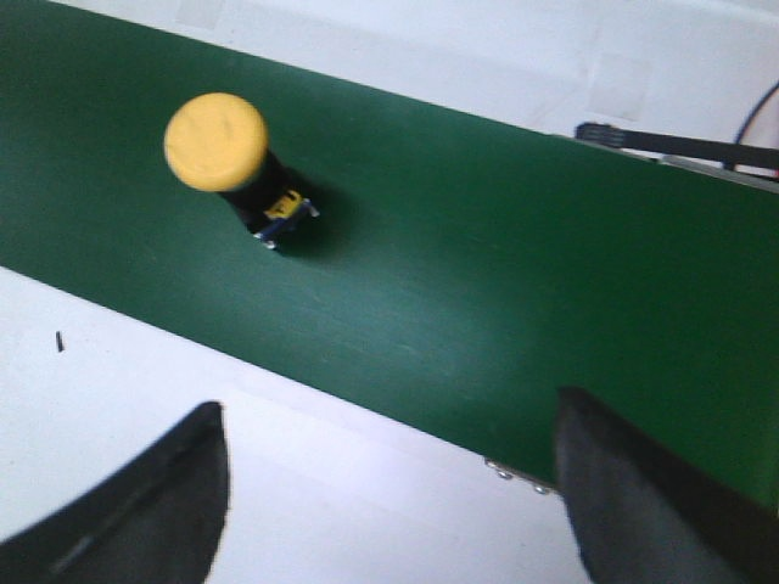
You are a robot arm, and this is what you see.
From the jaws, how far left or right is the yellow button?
Left: 63 millimeters.

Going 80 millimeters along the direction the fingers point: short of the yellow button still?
Yes.

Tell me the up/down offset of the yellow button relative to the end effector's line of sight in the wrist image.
Up: 44 millimeters.

